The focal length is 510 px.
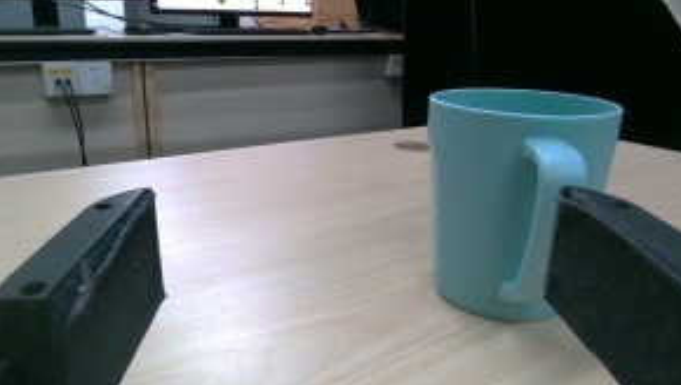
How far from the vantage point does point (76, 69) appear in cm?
125.0

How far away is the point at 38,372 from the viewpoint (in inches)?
2.22

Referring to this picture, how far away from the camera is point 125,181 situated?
1.414 feet

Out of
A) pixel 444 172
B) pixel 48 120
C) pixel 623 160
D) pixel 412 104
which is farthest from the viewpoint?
pixel 412 104

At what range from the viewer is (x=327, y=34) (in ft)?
4.923

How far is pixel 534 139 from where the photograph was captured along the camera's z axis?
215 mm

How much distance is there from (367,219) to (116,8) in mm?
1647

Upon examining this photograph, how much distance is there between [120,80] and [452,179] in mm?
1309

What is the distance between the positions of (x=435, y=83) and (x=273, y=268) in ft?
4.013

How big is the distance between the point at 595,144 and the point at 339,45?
1205 mm

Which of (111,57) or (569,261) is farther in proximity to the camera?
(111,57)

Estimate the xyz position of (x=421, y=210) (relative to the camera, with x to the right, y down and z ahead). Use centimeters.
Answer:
(6.1, 1.3, 39.4)

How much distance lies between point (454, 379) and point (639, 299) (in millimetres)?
141

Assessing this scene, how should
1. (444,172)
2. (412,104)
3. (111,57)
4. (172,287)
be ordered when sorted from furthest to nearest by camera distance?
(412,104), (111,57), (172,287), (444,172)

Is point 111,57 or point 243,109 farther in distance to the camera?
point 243,109

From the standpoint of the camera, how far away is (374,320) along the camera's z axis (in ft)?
0.808

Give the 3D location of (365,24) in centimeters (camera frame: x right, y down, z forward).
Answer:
(9.2, -64.9, 196.6)

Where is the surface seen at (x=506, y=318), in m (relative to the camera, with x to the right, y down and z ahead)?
(0.078, 0.059, 0.248)

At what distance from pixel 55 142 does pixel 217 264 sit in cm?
121.0

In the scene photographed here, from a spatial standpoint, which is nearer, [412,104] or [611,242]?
[611,242]

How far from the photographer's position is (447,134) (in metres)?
0.236

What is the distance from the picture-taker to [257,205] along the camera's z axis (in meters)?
0.388

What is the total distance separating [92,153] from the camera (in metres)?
1.347
